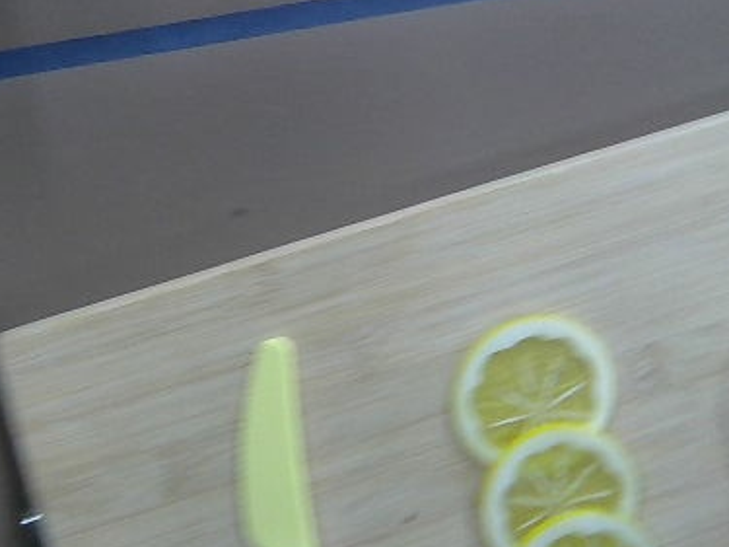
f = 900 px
Estimate how far point <32, 8> lies from point <500, 427> in the physical scene.
Answer: 22.6 centimeters
Please report the distance between the lens and point <32, 8>.
Answer: 30.9 centimeters
Report the depth value at point <158, 382>.
Answer: 31.4 centimeters
How far is point <558, 503> from me, looking through this camera?
Answer: 34.1 centimeters
Is point <514, 380> more than 50 centimeters from where the picture was taken?
Answer: No
Checking: how far is point <500, 427> from my camera right now?
Answer: 33.7 centimeters
Depth reading at point <119, 45>?
Answer: 31.6 centimeters
